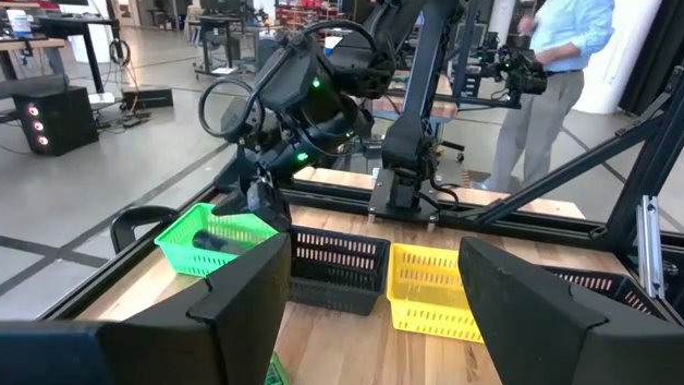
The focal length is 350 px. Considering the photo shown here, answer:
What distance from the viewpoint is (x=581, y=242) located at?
606 mm

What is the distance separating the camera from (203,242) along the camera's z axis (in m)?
0.527

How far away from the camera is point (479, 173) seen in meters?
2.939

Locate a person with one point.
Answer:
(549, 72)

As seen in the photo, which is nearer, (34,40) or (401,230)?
(401,230)

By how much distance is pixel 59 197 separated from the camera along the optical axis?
2418mm

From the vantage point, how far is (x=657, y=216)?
1.791 feet

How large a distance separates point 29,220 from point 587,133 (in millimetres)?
5064

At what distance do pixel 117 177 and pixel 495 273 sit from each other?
3.219 metres

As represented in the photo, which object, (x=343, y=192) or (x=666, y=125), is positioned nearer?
(x=666, y=125)

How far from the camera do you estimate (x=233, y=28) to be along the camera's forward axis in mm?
5250

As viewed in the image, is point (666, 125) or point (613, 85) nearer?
point (666, 125)

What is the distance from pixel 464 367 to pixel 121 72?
18.239ft

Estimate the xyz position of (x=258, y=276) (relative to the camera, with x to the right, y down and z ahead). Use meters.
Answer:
(-0.019, 0.019, 0.079)

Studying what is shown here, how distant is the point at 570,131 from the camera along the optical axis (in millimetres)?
3977

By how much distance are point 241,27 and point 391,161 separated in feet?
17.462

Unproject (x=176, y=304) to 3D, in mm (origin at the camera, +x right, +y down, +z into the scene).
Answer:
(-30, 21, 64)

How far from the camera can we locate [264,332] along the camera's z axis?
8.3 cm
